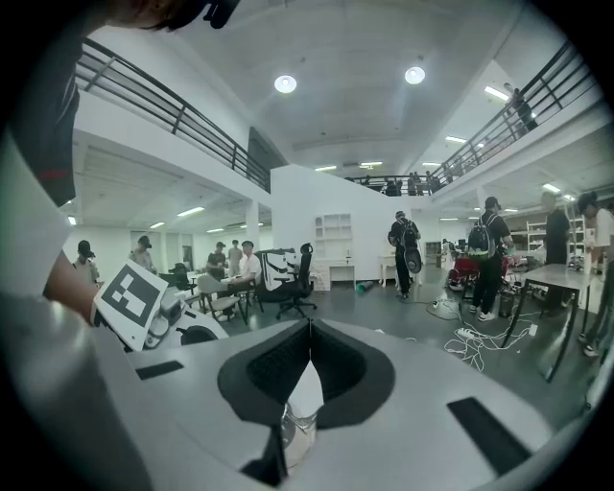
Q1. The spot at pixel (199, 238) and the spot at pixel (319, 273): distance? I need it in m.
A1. 8.251

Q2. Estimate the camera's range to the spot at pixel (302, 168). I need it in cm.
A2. 482.8

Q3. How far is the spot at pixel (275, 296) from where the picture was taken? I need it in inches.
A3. 140.2

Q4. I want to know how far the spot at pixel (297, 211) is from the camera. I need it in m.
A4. 4.904

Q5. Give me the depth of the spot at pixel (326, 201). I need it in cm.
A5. 469.2

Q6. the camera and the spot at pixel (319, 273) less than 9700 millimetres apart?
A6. Yes

